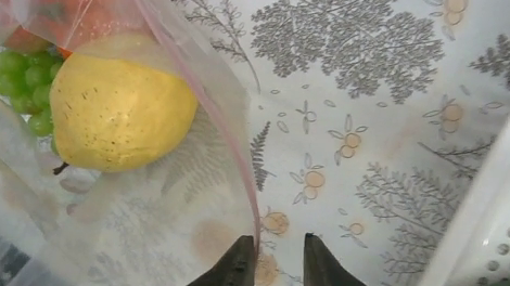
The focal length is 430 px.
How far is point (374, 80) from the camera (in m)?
0.258
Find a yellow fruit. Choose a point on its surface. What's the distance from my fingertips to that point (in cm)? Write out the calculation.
Where the fingertips would meet: at (278, 246), depth ≈ 14.9 cm
Yellow fruit: at (124, 113), depth ≈ 22.5 cm
Forward = object depth - fingertip depth = 22.5 - 14.9 = 7.6 cm
Right of the fingertips ≈ -8.3 cm
Down from the fingertips ≈ -6.1 cm
Straight-line distance = sqrt(forward^2 + right^2 + down^2) = sqrt(7.6^2 + (-8.3)^2 + (-6.1)^2) = 12.8 cm
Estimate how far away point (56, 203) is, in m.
0.380
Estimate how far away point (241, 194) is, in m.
0.309
